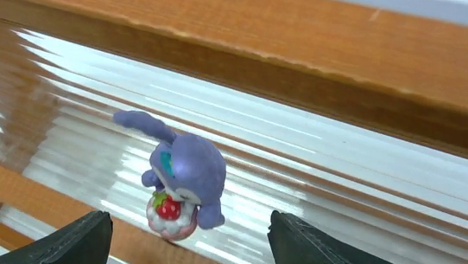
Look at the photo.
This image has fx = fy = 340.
Input: How much distance lies between the strawberry cupcake at [173, 219] and the purple bunny at [188, 165], point to point? A rough figure will do.
Output: 3 cm
Input: Width across the strawberry cupcake at [173, 219], please. A rough figure will do.
Output: 3 cm
Input: What is the distance between the camera and the purple bunny? A rough figure will do.
Output: 14 cm
